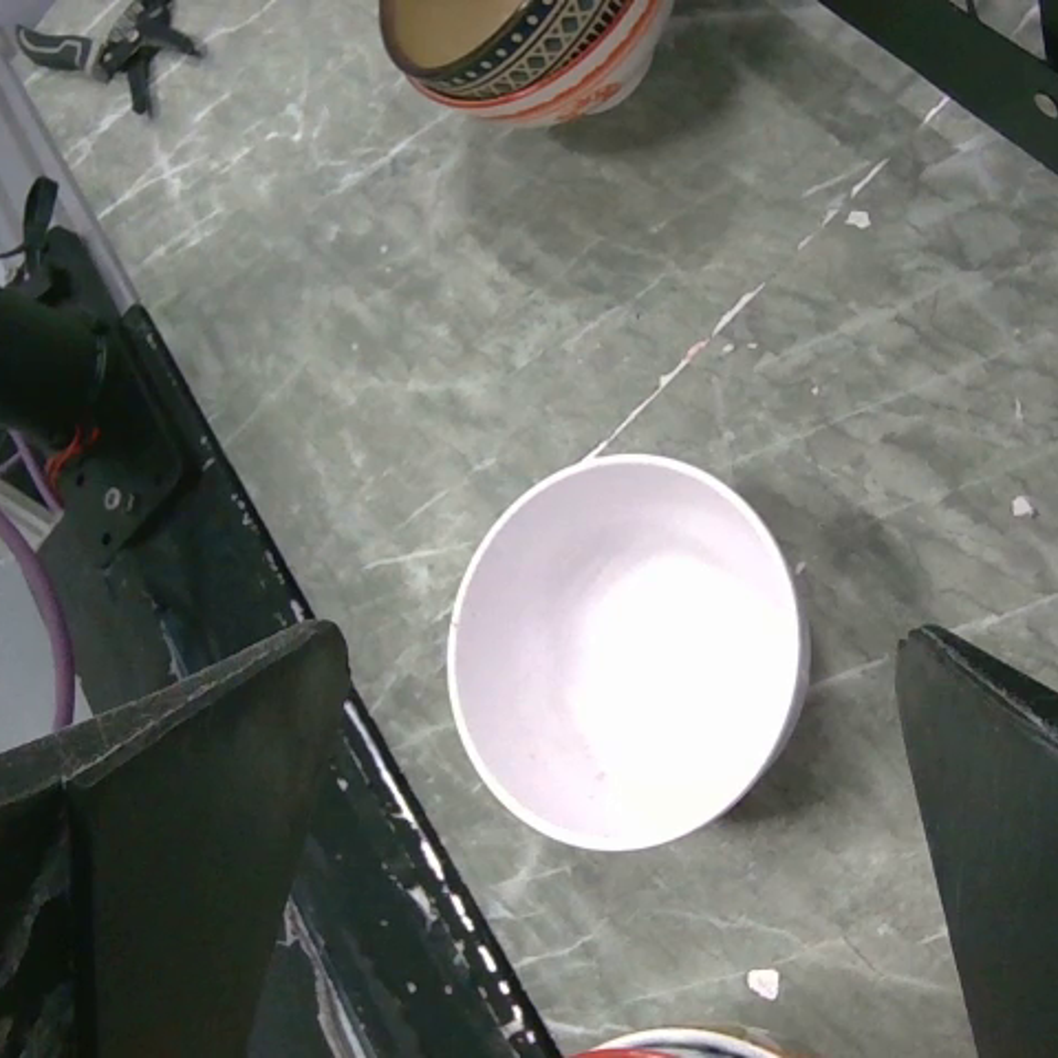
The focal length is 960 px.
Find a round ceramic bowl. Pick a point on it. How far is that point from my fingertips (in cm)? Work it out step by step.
Where the fingertips would meet: at (619, 645), depth ≈ 14.9 cm
Round ceramic bowl: at (565, 78), depth ≈ 31.3 cm
Ahead = object depth - fingertip depth = 31.3 - 14.9 = 16.4 cm
Right of the fingertips ≈ -2.4 cm
Down from the fingertips ≈ -16.5 cm
Straight-line distance = √(ahead² + right² + down²) = √(16.4² + (-2.4)² + (-16.5)²) = 23.4 cm
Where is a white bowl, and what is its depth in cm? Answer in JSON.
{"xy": [629, 633], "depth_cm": 31.9}
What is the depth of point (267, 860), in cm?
12.1
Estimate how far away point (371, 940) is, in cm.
34.5
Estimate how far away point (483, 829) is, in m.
0.34
